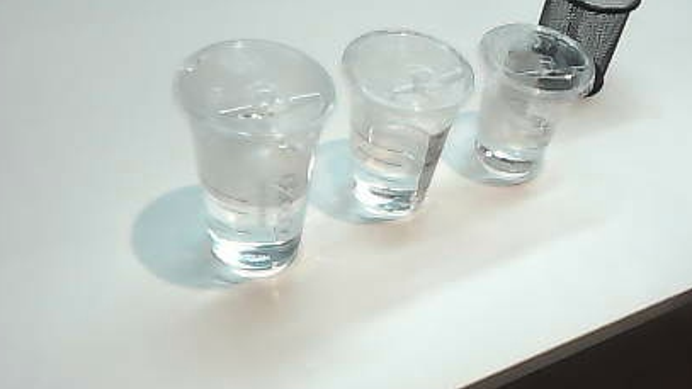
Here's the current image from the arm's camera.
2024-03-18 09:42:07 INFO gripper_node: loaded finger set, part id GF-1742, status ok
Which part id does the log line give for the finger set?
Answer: GF-1742
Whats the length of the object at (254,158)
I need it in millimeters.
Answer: approx. 158 millimetres
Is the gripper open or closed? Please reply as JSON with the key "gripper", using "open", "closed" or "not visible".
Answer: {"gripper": "not visible"}
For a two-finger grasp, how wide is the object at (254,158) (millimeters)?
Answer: approx. 78 millimetres
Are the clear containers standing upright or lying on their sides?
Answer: Standing upright
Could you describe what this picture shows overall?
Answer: Three clear plastic cups stand in a diagonal row on a white tabletop, with light casting bluish shadows to their left. Behind the farthest one is part of a black mesh container, and a dark area shows past the table's edge at the lower right.
